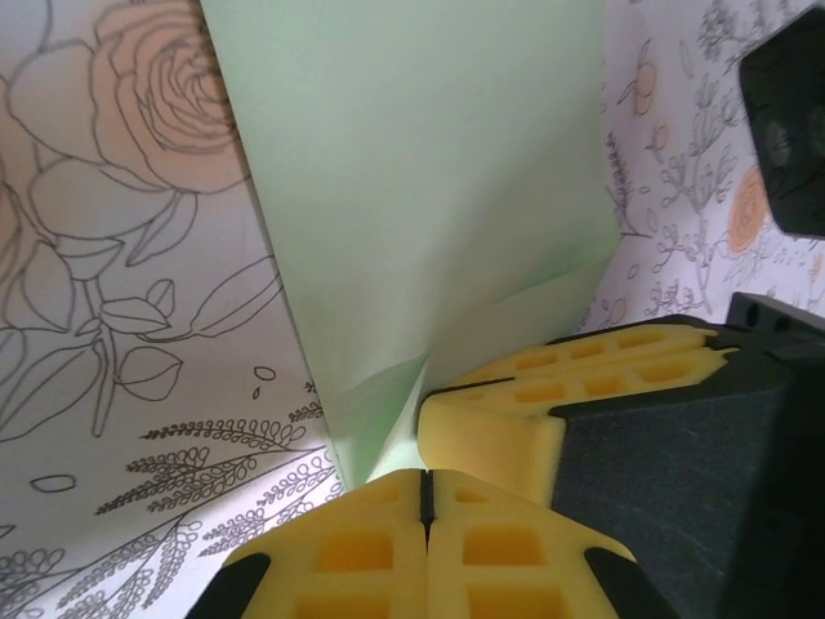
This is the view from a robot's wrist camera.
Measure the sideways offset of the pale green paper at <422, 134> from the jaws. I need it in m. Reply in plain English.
Best guess: 0.001 metres to the left.
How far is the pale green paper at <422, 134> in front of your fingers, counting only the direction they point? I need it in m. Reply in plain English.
Roughly 0.033 metres ahead of the tips.
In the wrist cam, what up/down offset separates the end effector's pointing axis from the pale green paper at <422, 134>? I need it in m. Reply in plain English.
The pale green paper at <422, 134> is 0.060 metres up.
